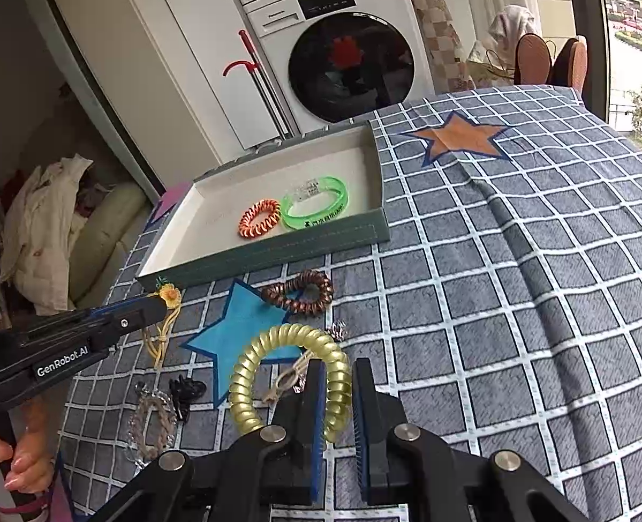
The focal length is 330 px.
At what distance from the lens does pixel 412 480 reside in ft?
0.188

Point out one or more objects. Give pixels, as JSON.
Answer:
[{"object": "yellow spiral hair tie", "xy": [286, 377]}]

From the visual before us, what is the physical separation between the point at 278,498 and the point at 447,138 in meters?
0.421

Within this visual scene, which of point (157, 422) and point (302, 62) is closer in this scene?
point (157, 422)

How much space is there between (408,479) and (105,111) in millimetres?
1319

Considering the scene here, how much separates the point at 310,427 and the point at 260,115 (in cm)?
142.0

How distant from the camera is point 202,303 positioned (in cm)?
32.0

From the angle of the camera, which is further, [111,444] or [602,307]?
[111,444]

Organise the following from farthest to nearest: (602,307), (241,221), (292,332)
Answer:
(241,221), (602,307), (292,332)

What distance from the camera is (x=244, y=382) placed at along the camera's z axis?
12.8 centimetres

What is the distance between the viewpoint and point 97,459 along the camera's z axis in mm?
224

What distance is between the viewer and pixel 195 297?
0.331m

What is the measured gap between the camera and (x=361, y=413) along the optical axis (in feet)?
0.261

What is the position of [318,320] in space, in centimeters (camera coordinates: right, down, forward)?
(-0.2, 4.6, 25.2)

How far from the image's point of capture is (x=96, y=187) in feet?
3.566

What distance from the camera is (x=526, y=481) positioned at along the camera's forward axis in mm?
46

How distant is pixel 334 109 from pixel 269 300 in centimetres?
119.6

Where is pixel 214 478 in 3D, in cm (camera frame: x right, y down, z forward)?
(-2.5, 4.8, 5.9)
